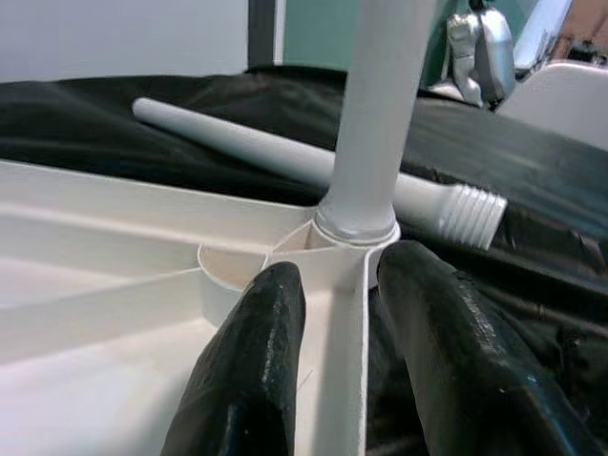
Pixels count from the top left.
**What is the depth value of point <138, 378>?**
~15 centimetres.

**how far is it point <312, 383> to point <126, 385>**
~7 centimetres.

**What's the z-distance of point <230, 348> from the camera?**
~6 centimetres.

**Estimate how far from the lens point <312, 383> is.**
~15 centimetres.

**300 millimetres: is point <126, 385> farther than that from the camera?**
No.

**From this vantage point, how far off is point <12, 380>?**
~14 centimetres.

